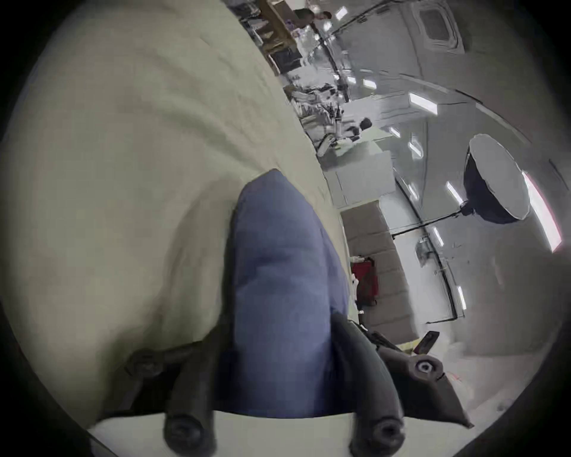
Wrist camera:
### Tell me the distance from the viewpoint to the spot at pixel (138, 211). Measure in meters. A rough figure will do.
Maybe 0.07 m.

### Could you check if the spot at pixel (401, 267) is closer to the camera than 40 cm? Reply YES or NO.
NO

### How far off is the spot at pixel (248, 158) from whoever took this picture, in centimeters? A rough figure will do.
Somewhere near 19 cm.

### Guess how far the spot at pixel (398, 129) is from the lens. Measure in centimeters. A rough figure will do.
I'd say 557 cm.

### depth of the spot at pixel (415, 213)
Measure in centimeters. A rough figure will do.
About 602 cm.

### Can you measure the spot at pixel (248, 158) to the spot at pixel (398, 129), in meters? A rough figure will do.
Roughly 8.53 m.

